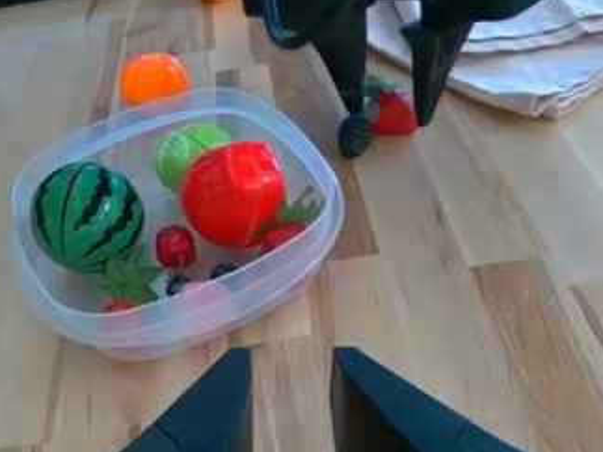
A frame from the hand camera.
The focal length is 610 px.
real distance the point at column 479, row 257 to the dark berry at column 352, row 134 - 4.6 inches
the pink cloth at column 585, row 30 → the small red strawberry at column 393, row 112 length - 6.8 inches
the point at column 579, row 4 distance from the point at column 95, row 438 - 18.0 inches
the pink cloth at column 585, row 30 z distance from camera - 18.5 inches
